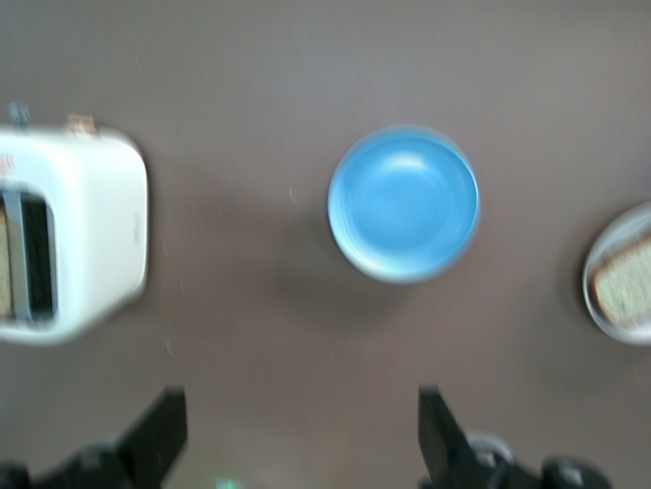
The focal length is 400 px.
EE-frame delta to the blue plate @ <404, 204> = right: 113 millimeters, then up: 90 millimeters, then forward: 385 millimeters
